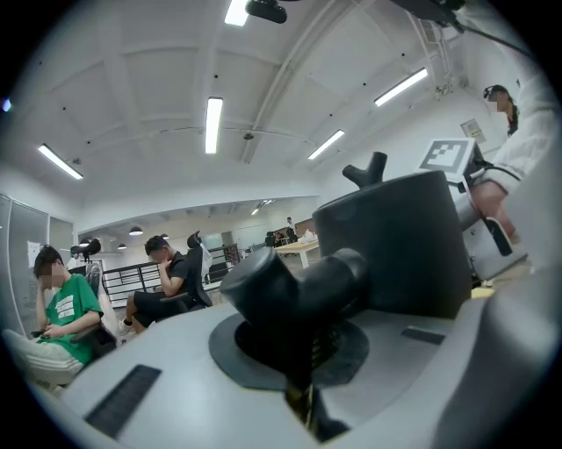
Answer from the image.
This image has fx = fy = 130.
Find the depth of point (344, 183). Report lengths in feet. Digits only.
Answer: 14.1
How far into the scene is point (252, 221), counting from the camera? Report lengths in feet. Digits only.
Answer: 17.5
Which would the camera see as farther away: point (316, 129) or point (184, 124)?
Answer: point (316, 129)
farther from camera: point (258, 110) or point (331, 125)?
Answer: point (331, 125)
